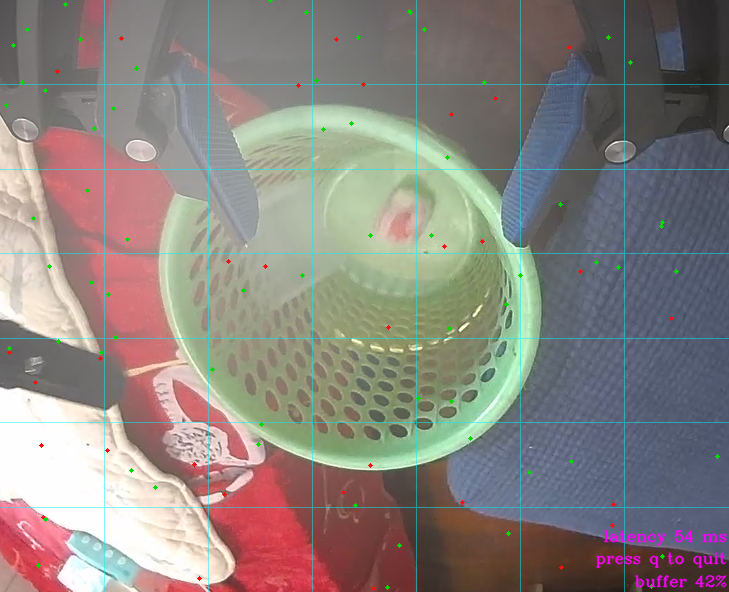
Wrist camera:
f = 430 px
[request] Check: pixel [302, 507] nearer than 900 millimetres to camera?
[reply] yes
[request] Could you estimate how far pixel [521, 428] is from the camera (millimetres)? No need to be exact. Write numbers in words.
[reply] two hundred ninety-two millimetres
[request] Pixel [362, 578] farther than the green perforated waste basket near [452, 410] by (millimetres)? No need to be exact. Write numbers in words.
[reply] two hundred sixty-four millimetres
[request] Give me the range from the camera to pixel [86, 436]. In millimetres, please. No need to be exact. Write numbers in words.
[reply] two hundred ninety-seven millimetres
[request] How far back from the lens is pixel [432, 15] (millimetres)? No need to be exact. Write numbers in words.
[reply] five hundred thirty-eight millimetres
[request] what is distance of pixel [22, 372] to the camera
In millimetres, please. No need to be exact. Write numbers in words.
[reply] ninety-eight millimetres
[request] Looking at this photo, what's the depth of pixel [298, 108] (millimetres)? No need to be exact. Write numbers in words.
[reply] two hundred thirty-three millimetres
